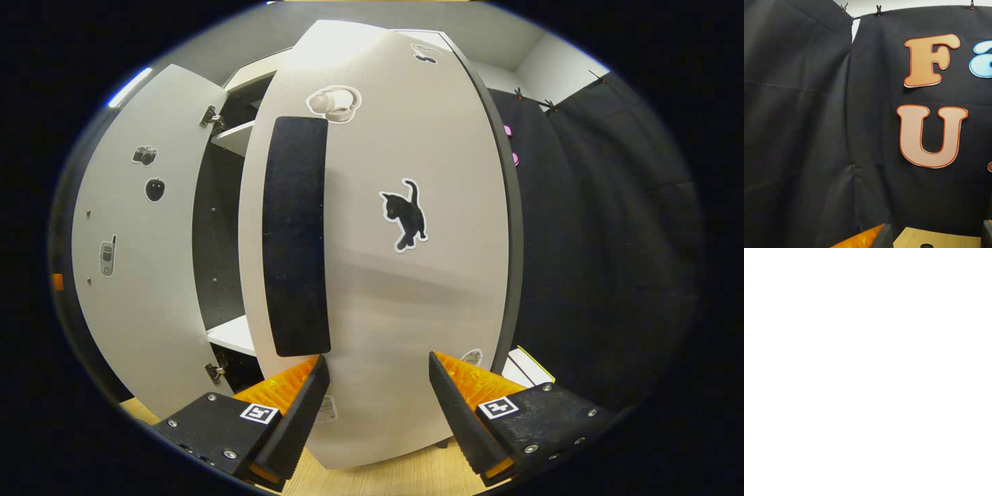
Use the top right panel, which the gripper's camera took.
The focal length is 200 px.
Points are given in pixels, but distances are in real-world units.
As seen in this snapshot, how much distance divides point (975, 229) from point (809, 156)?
2.843 feet

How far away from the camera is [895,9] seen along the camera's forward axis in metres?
1.00

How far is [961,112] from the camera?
2.450 feet

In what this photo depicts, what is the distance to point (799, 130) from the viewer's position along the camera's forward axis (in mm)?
755

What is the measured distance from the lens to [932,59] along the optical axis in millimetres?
842

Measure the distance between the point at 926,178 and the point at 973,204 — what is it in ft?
0.87

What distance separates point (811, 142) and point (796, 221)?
0.37 m

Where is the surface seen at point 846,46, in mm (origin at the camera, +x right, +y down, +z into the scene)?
(-151, -477, 996)

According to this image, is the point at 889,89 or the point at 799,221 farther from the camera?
the point at 889,89

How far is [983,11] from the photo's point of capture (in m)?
0.73

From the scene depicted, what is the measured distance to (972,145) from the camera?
0.72 m

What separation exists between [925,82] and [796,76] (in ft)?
1.89

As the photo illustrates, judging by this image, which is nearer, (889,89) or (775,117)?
(775,117)

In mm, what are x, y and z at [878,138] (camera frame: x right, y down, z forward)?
(52, 80, 963)

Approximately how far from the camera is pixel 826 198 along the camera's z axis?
0.81m

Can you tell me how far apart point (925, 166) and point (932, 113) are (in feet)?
0.91

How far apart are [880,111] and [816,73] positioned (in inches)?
15.00

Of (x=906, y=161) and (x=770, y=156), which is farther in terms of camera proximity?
(x=906, y=161)

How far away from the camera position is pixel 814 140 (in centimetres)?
81.4

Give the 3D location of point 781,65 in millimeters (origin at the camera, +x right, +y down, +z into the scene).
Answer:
(-361, -254, 682)

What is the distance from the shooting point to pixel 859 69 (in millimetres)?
992
